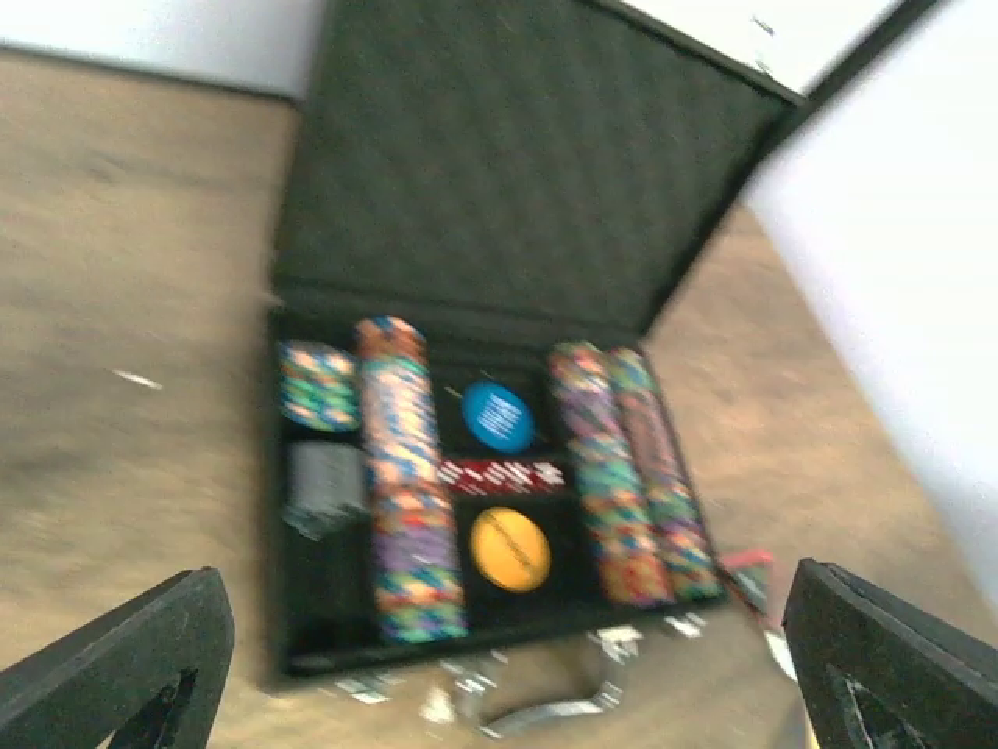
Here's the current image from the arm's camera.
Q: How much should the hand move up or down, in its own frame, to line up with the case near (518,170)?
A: 3.2cm up
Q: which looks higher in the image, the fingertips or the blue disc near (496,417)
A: the blue disc near (496,417)
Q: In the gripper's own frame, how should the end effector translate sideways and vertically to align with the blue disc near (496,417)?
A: 0.7cm to the left, then 12.8cm down
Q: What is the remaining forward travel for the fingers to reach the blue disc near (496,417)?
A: 29.8cm
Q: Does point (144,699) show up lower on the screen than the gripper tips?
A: yes
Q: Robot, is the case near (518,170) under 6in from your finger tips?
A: no
